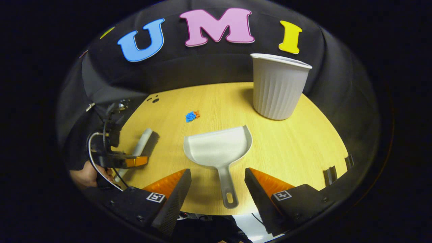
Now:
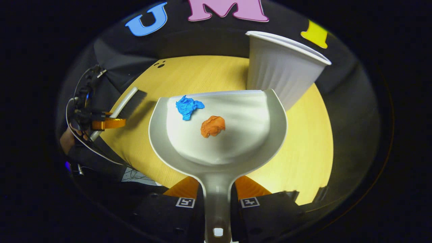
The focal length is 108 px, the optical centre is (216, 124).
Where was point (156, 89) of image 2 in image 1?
[163, 123]
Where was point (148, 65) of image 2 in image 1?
[140, 101]
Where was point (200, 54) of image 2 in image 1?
[191, 87]
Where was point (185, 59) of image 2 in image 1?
[179, 92]
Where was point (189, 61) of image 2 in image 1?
[183, 94]
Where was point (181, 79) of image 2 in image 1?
[184, 109]
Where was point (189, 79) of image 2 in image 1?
[193, 109]
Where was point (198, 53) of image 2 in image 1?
[189, 86]
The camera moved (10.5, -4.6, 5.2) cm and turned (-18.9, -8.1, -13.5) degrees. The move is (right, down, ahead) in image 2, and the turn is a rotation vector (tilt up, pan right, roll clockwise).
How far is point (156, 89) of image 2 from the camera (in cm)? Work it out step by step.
In image 1: (163, 123)
Lens distortion: too large to triangulate
Depth by eye ≈ 39.1 cm
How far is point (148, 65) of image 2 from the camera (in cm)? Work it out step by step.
In image 1: (140, 101)
Lens distortion: too large to triangulate
Depth by eye ≈ 58.0 cm
